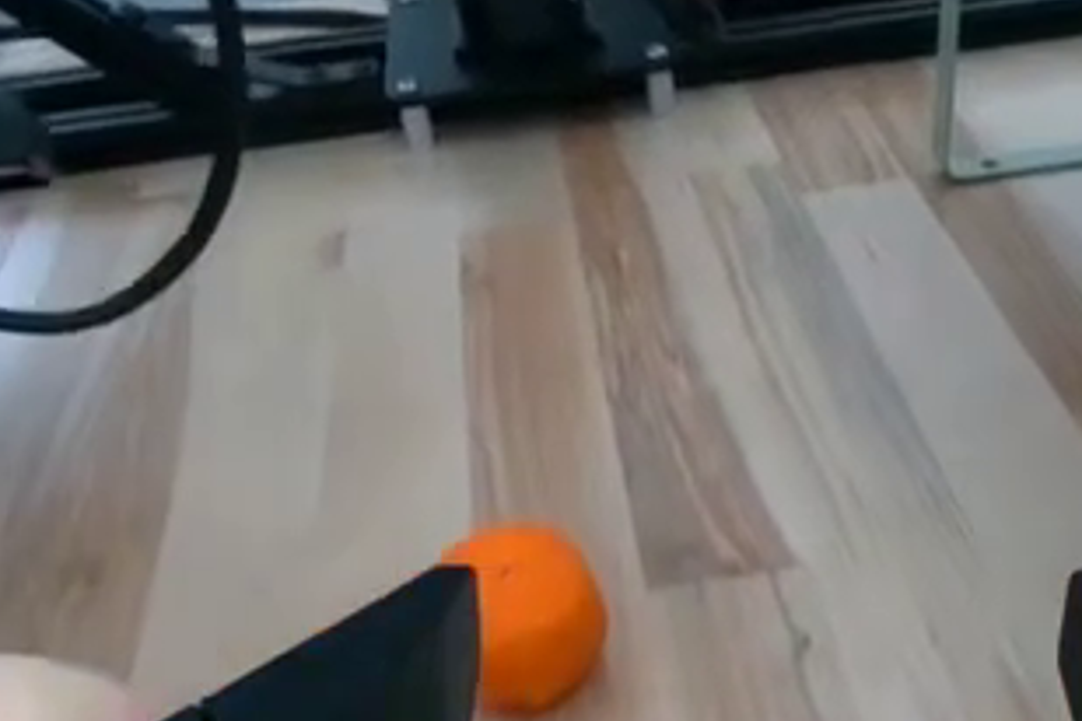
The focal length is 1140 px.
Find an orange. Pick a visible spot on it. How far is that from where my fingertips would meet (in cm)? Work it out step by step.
Where the fingertips would meet: at (784, 620), depth ≈ 10.9 cm
Orange: at (544, 624), depth ≈ 25.6 cm
Ahead = object depth - fingertip depth = 25.6 - 10.9 = 14.7 cm
Right of the fingertips ≈ -4.0 cm
Down from the fingertips ≈ 2.6 cm
Distance = sqrt(ahead^2 + right^2 + down^2) = sqrt(14.7^2 + (-4.0)^2 + 2.6^2) = 15.5 cm
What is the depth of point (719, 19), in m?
0.53
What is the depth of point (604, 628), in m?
0.27
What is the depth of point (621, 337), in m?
0.38
